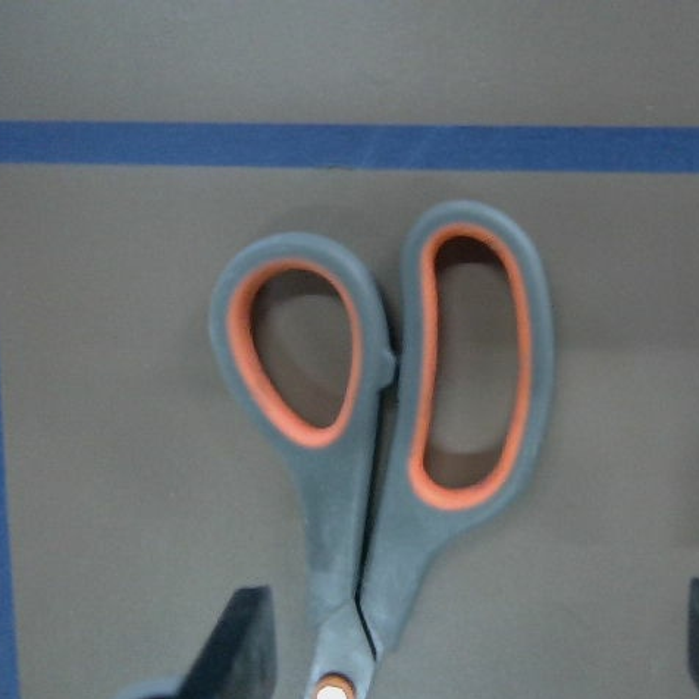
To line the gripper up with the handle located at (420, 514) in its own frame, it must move 2.0 centimetres up.
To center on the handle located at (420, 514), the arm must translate left.
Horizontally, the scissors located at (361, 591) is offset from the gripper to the left.
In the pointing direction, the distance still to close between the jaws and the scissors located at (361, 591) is 0.5 centimetres.
